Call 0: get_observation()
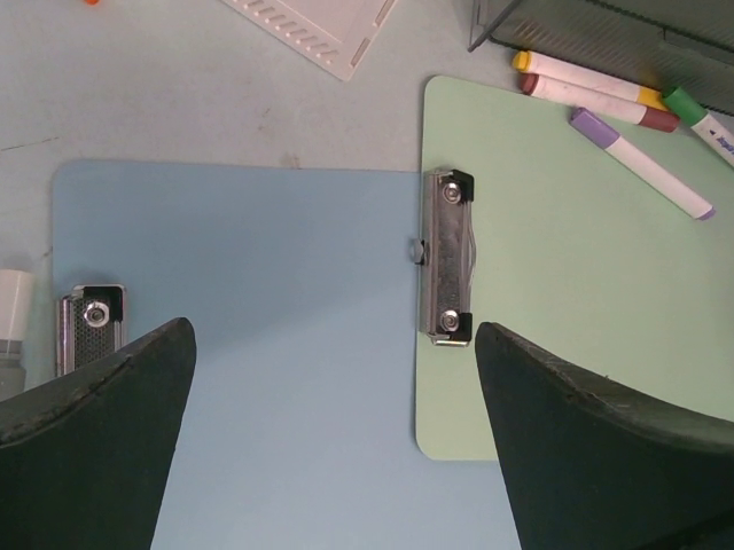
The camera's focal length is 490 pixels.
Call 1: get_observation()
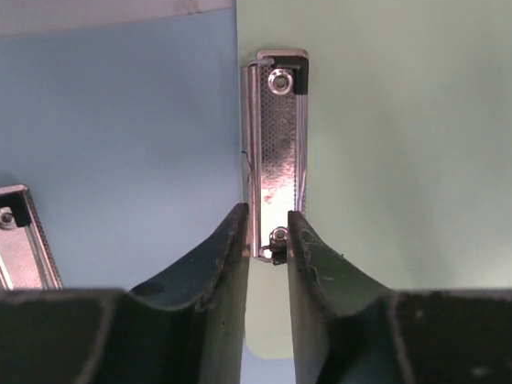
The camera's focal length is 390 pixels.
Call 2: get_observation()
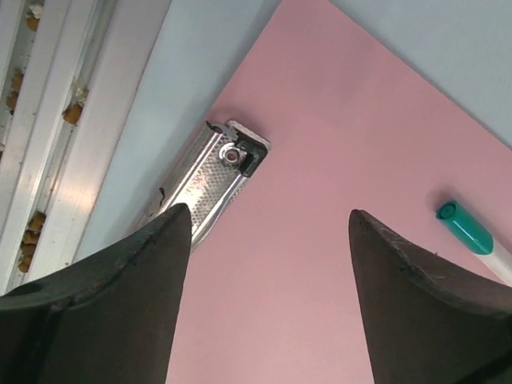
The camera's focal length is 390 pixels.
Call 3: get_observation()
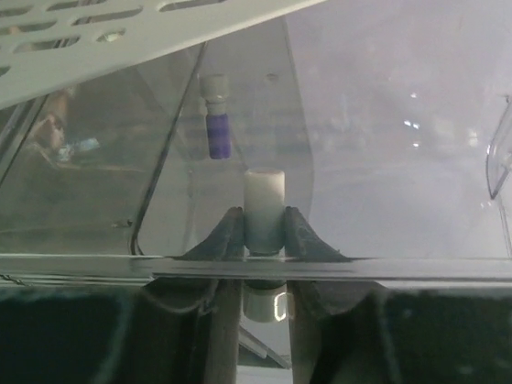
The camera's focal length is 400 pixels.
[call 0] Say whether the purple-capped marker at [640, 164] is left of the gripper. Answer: No
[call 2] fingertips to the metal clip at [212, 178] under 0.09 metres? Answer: Yes
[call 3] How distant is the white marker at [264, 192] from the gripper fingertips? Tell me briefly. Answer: The Euclidean distance from the gripper fingertips to the white marker at [264, 192] is 0.02 metres.
